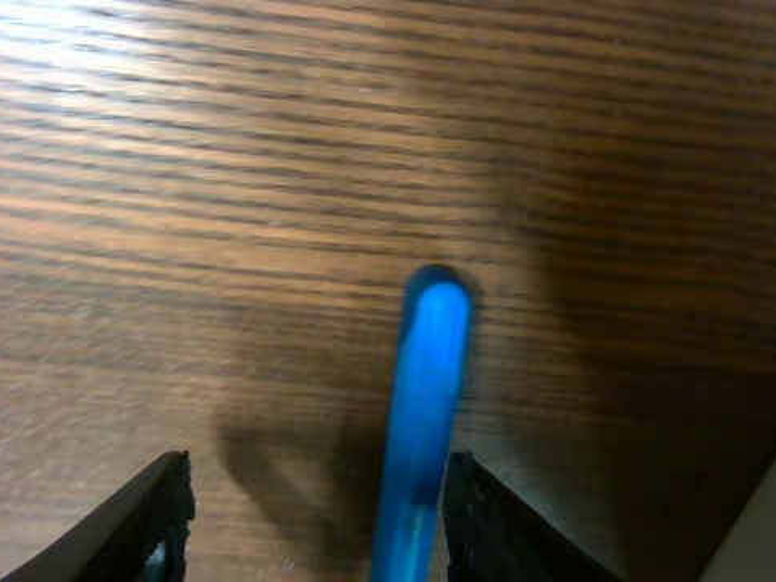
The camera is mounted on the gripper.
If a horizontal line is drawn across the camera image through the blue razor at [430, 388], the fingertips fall below it.
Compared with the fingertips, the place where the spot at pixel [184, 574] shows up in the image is lower.
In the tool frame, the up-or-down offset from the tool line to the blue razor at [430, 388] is 1.6 cm up.
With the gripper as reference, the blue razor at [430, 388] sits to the right.
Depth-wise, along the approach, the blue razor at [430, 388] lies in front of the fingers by 0.6 cm.
